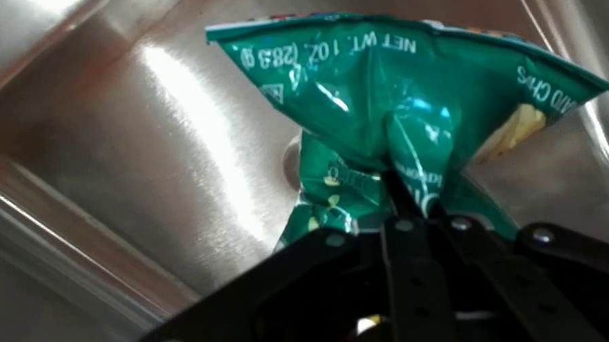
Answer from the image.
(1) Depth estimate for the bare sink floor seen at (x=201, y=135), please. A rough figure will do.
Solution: Approximately 0.34 m.
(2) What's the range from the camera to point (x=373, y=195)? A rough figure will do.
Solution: Roughly 0.16 m.
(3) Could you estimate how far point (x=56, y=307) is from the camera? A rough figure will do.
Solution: 0.36 m from the camera.
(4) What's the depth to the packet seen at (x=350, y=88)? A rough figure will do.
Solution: I'd say 0.14 m.
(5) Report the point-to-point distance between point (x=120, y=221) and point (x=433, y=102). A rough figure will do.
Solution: About 0.30 m.
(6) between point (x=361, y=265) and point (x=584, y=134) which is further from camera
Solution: That would be point (x=584, y=134).
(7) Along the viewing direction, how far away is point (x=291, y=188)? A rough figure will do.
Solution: Maybe 0.37 m.
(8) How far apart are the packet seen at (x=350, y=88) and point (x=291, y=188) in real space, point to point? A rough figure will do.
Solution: Approximately 0.24 m.
